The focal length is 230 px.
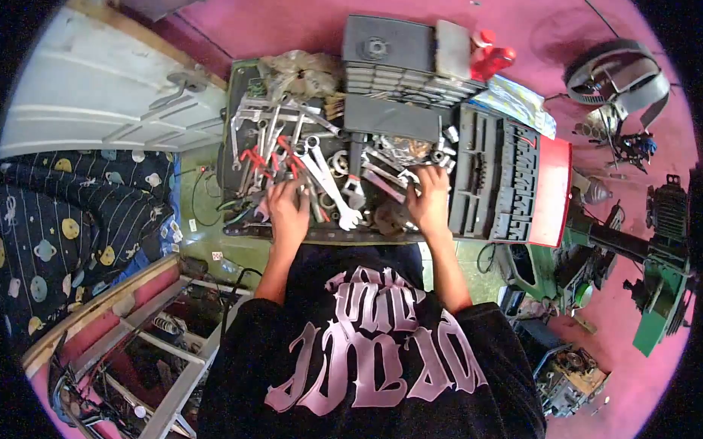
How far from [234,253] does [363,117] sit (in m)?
1.305

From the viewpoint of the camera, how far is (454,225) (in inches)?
23.64

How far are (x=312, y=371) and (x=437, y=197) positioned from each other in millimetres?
339

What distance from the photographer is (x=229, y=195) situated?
57.5 centimetres

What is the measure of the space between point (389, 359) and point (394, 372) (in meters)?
0.021

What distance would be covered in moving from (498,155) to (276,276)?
2.187ft

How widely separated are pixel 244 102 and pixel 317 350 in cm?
60.8

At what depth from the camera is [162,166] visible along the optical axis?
1115 mm

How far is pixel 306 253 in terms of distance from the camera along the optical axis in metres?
0.542

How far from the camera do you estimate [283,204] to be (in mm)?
424

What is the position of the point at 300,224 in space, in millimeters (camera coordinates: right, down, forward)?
(-98, 10, 443)

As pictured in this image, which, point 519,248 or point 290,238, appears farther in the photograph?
point 519,248

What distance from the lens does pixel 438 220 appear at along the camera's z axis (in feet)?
1.328

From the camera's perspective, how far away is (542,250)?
2.961 feet

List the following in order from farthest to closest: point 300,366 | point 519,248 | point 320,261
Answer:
point 519,248
point 320,261
point 300,366

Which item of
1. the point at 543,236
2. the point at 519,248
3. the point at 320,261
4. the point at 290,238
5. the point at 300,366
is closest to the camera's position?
the point at 300,366

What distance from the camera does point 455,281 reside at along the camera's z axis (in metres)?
0.397

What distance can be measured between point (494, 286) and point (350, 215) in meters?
1.443

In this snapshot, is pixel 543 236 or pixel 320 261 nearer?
pixel 320 261

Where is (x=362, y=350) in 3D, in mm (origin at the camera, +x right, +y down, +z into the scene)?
(14, 163, 258)

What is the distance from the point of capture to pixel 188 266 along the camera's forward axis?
4.305 ft

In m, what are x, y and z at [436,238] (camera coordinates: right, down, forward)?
(0.157, 0.035, 0.407)
